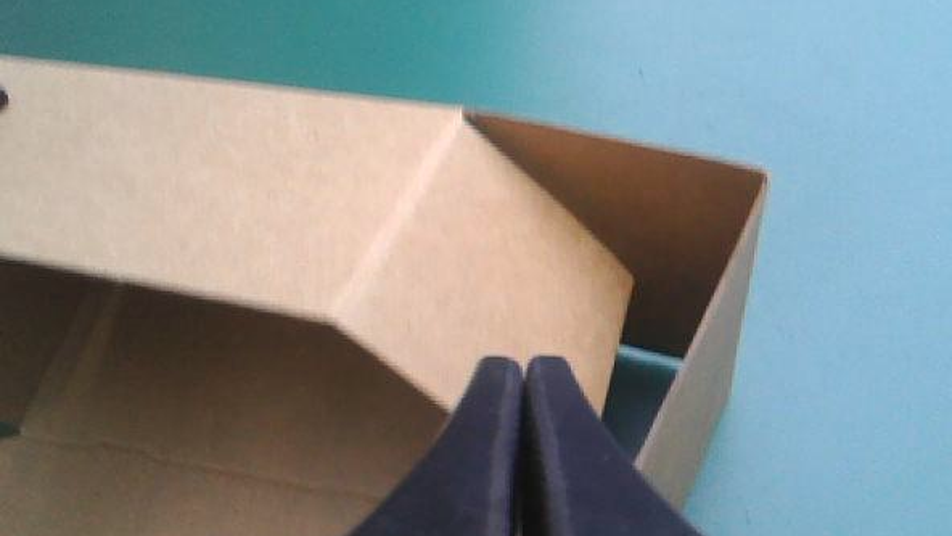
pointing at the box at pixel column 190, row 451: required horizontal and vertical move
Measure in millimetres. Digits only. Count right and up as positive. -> (-175, -202)
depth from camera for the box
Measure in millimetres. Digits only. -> 429
